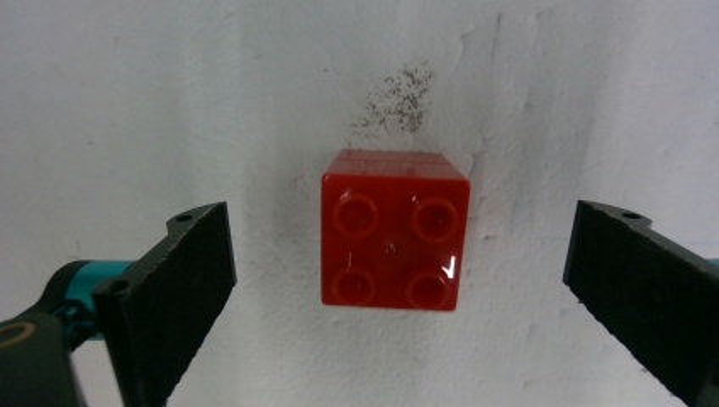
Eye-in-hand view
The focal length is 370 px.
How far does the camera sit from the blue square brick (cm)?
can't see any blue square brick
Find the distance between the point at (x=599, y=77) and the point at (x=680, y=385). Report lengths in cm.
8.0
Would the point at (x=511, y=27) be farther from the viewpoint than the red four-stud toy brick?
yes
